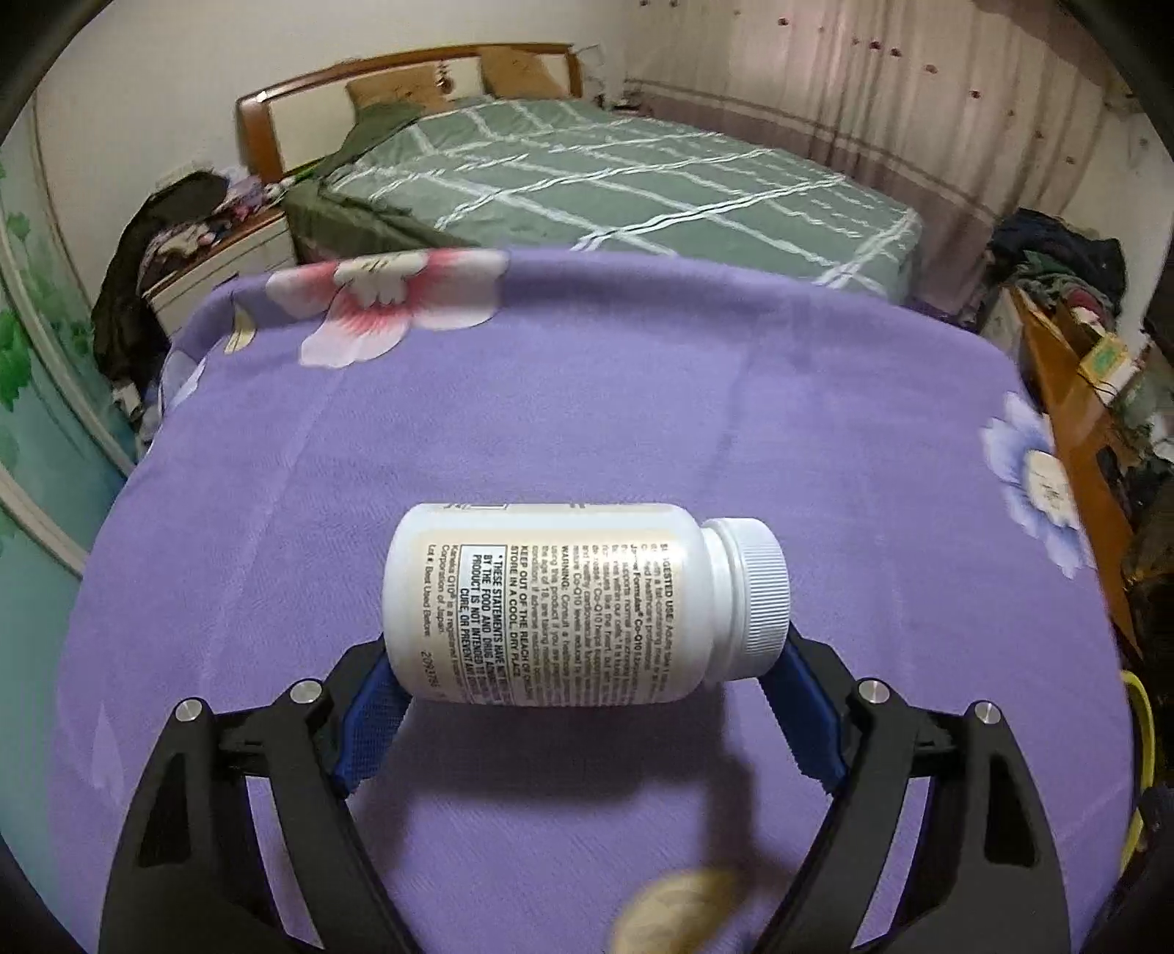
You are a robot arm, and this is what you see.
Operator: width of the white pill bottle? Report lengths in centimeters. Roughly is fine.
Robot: Approximately 4 cm.
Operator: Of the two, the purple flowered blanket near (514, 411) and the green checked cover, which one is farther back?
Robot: The green checked cover.
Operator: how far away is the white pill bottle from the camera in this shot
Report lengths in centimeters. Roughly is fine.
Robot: Approximately 8 cm.
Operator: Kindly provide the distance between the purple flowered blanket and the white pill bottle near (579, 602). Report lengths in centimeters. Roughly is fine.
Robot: Approximately 12 cm.
